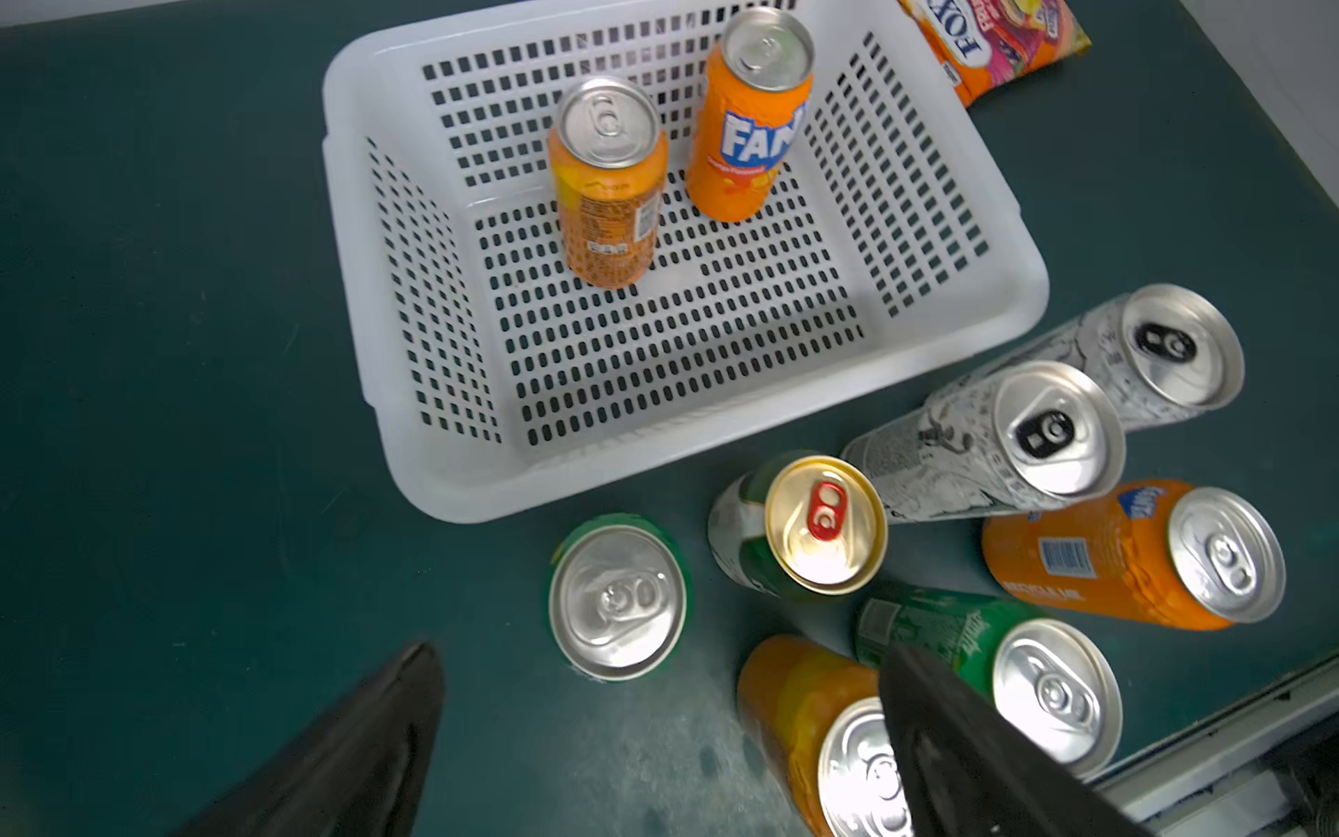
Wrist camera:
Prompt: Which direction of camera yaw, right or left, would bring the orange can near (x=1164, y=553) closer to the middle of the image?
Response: right

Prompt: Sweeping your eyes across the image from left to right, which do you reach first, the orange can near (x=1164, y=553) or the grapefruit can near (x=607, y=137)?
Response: the grapefruit can

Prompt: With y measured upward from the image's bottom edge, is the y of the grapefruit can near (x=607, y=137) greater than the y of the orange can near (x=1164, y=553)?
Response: yes

